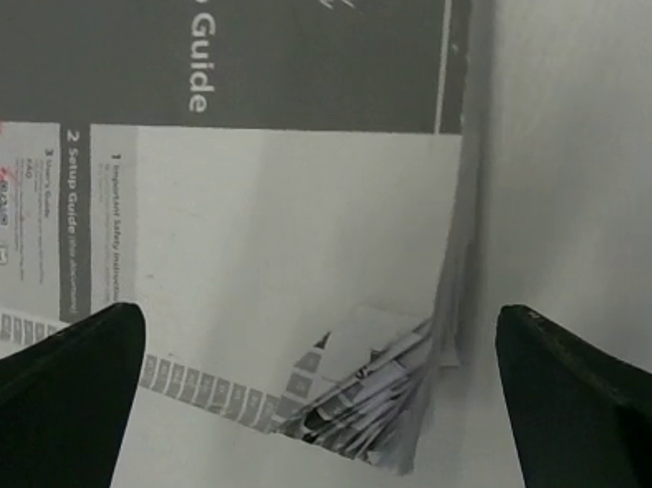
Query: How far ahead of your fingertips is the booklet seen at 207,93, counting only the way the gripper faces (inches)?
Result: 4.2 in
Query: sideways offset the booklet seen at 207,93 vs gripper
Use inches.
Result: Left 1.7 in
